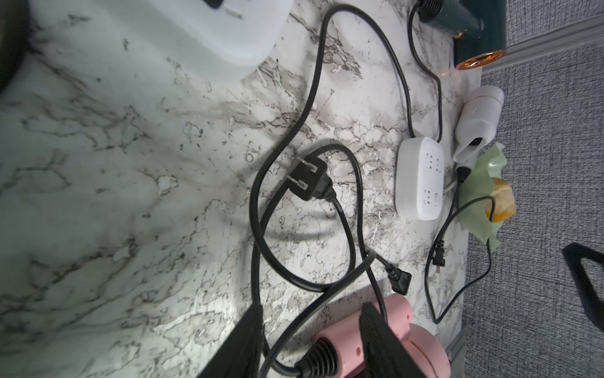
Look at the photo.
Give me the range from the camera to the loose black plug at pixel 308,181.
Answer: Roughly 138 millimeters.
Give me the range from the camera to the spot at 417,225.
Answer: Roughly 320 millimeters.
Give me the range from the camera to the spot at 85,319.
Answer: Roughly 85 millimeters.
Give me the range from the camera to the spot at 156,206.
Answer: Roughly 99 millimeters.
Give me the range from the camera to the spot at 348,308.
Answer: Roughly 207 millimeters.
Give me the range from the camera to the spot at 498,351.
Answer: Roughly 551 millimeters.
